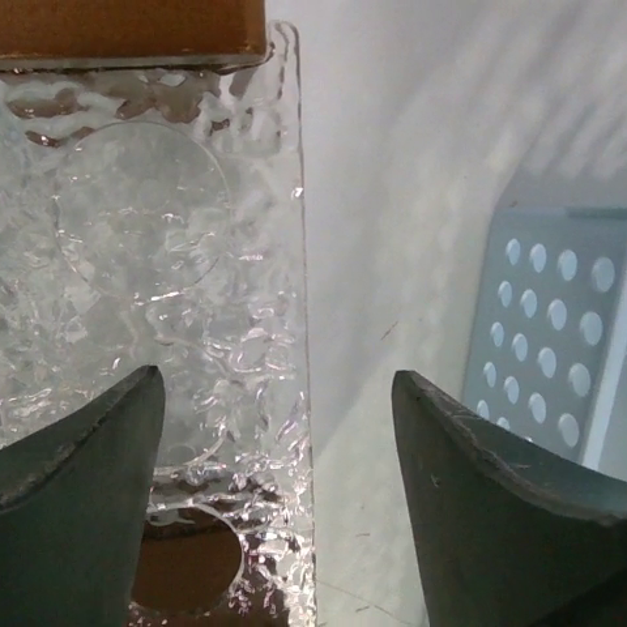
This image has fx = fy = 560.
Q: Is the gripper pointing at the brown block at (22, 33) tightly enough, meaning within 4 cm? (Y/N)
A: N
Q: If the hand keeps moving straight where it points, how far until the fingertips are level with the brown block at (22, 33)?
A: Approx. 2.8 cm
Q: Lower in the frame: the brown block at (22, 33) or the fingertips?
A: The fingertips
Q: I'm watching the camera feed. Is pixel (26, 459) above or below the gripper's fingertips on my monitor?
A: Below
